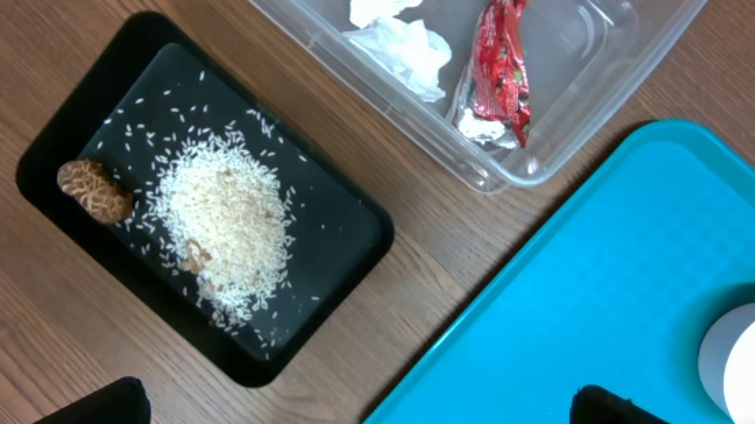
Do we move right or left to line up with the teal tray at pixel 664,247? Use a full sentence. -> Measured against the claw, the teal tray at pixel 664,247 lies right.
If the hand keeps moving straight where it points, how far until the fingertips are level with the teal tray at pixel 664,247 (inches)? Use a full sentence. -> Ignoring sideways offset, the teal tray at pixel 664,247 is ahead of the fingertips along the tool axis by 10.4 inches.
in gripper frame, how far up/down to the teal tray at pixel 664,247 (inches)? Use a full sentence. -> The up/down offset of the teal tray at pixel 664,247 from the tool axis, in the gripper frame, is 3.6 inches down.
